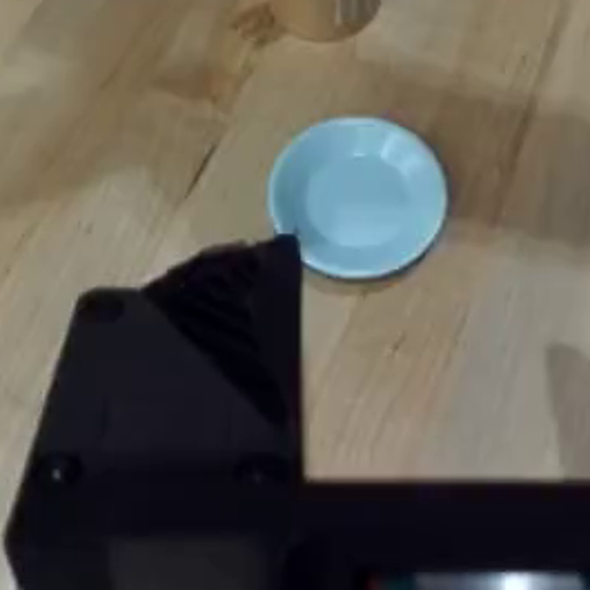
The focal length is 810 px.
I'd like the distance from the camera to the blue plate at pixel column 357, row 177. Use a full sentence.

The camera is separated from the blue plate at pixel column 357, row 177 by 0.369 meters.

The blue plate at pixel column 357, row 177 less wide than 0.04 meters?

no

